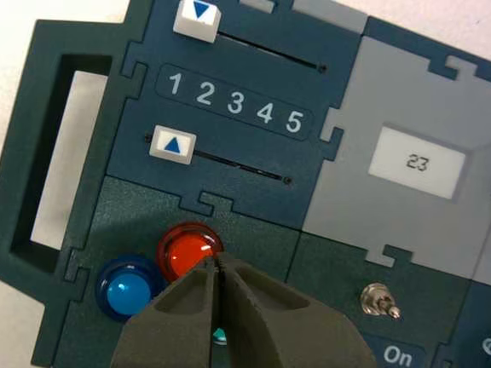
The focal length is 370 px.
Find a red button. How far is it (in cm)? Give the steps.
Pixel: (191, 242)
Opposite edges: (159, 263), (211, 230)
Size in the image = sqrt((211 - 159)**2 + (263 - 230)**2) = 62 px
Real size ~ 2.9 cm
Depth = focal length * real size / size in the image = 370 * 2.9 / 62 = 17.3 cm
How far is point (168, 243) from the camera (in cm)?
17.3
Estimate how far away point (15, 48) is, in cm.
24.5
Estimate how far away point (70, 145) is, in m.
0.254
